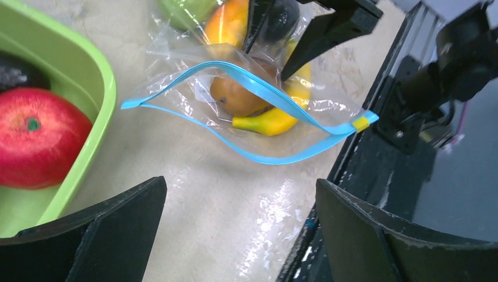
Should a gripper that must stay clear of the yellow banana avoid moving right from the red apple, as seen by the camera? Yes.
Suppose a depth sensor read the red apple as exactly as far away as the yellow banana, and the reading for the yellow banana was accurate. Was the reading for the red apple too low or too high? Too high.
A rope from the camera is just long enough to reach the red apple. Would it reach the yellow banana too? No.
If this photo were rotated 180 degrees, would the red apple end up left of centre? No.
